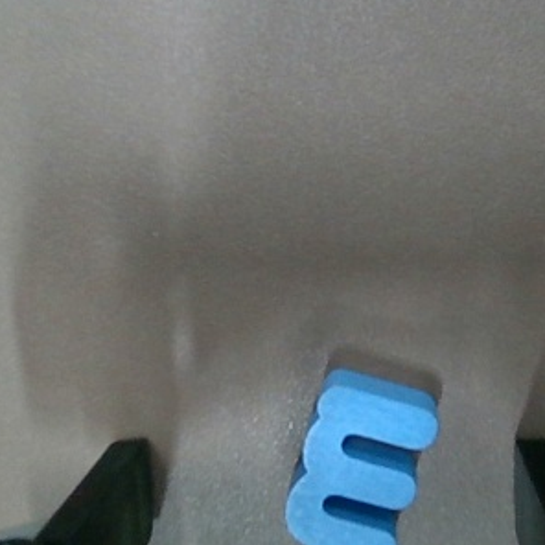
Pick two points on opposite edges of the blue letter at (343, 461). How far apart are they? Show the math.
Physical size ≈ 2.3 cm
Opposite edges: (303, 448), (417, 485)
Size in pixels = √((417 - 303)² + (485 - 448)²) = 120 px
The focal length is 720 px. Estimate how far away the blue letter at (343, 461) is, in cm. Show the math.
Depth = focal length × physical size / size in pixels = 720 × 2.3 / 120 = 13.8 cm
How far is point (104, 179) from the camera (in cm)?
13.8
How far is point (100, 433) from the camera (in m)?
0.150
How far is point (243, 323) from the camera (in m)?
0.144
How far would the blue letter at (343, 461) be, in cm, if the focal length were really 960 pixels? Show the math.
Depth = focal length × physical size / size in pixels = 960 × 2.3 / 120 = 18.4 cm
